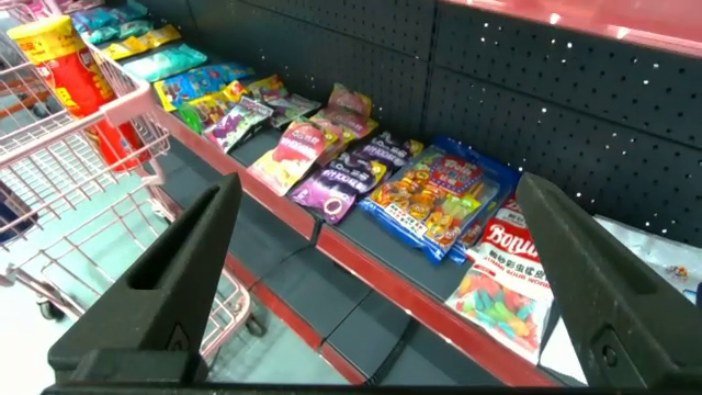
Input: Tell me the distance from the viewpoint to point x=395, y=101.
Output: 0.737 metres.
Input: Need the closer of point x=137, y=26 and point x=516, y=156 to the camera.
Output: Point x=516, y=156.
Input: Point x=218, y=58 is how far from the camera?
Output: 1.053 metres.
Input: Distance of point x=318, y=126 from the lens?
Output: 0.729 metres.
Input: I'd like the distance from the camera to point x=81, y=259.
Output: 1.171 metres.
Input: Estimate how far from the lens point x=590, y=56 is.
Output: 0.474 metres.
